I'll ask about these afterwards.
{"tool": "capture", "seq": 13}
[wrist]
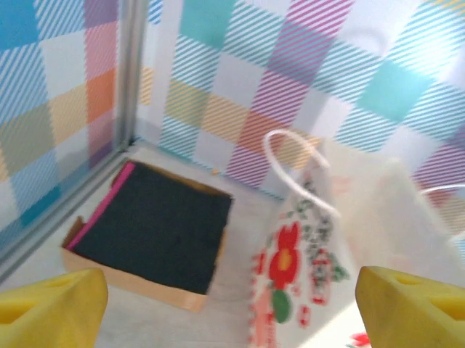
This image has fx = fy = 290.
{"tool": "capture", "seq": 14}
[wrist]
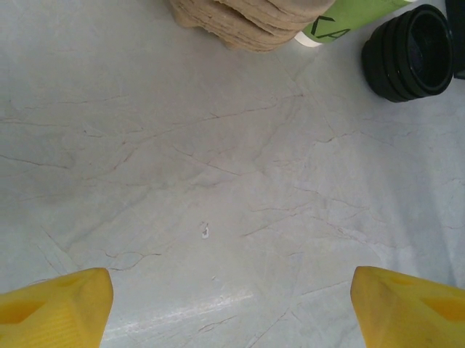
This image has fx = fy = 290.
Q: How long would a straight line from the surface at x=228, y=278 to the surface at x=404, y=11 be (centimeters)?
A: 40 cm
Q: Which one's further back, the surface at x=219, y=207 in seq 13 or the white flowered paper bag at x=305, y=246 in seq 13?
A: The surface at x=219, y=207 in seq 13
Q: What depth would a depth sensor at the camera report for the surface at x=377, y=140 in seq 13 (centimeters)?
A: 54 cm
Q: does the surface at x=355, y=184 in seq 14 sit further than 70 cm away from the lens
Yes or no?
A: No
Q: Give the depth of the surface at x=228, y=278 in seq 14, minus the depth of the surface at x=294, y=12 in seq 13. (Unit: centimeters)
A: -23 cm
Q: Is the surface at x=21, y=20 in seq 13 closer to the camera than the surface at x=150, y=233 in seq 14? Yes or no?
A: No
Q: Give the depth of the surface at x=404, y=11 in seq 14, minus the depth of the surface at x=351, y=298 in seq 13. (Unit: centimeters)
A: 16 cm
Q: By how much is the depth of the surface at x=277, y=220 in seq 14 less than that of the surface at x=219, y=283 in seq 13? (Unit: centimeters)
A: 21 cm
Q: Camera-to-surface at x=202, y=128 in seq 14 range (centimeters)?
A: 22 cm
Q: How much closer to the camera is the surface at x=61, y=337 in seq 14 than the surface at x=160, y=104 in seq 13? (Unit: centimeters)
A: 55 cm
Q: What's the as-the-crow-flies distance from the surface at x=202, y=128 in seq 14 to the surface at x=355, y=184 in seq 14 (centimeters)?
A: 18 cm
